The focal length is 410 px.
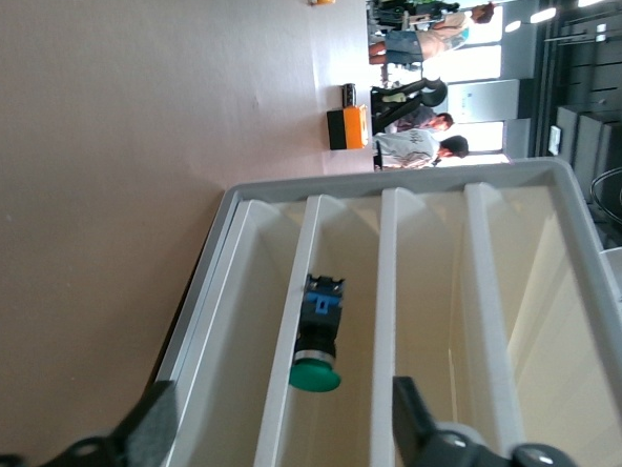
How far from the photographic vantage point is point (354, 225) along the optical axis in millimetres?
361

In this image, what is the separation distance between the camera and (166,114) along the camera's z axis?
29.3 centimetres

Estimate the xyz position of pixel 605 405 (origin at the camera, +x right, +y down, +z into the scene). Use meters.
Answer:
(0.173, 0.101, 0.236)

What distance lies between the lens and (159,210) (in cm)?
28.3

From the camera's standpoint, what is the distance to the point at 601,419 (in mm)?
241

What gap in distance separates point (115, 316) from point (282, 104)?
0.377m

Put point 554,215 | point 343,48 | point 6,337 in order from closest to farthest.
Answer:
1. point 6,337
2. point 554,215
3. point 343,48

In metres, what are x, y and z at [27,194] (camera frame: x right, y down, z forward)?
(-0.131, -0.018, 0.188)

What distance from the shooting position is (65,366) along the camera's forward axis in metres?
0.206

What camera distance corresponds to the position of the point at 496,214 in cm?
34.6

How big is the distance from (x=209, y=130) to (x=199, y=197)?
6.1cm

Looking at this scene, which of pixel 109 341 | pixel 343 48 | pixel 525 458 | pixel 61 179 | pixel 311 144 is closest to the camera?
pixel 525 458

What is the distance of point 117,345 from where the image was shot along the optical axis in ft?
0.790

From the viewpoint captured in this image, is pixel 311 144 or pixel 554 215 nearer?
pixel 554 215

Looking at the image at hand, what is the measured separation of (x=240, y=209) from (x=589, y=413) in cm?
29.4

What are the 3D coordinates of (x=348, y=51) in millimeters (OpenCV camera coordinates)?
(95, -463, 1035)

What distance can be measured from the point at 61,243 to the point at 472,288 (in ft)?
0.829

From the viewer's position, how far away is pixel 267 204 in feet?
1.185

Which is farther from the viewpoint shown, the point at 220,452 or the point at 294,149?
the point at 294,149

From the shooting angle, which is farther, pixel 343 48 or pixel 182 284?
pixel 343 48

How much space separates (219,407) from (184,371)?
0.041 metres

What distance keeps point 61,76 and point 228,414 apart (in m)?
0.239

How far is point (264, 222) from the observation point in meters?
0.365
